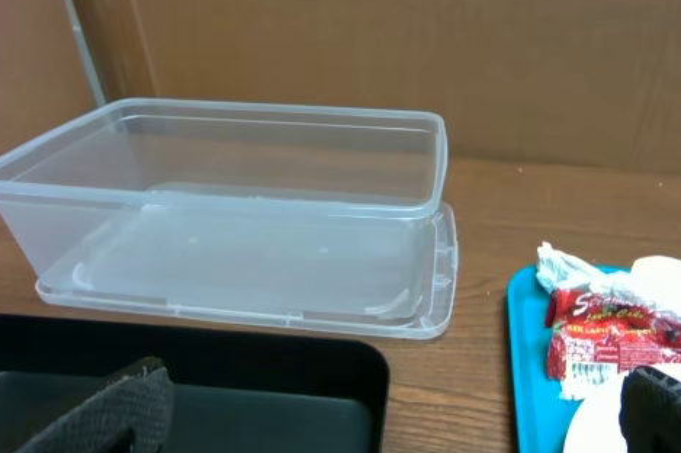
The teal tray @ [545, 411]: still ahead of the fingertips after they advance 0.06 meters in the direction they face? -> yes
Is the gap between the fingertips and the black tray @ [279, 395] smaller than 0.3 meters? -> yes
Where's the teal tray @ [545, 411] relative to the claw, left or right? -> right
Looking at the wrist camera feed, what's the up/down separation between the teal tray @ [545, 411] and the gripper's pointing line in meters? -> 0.155 meters down
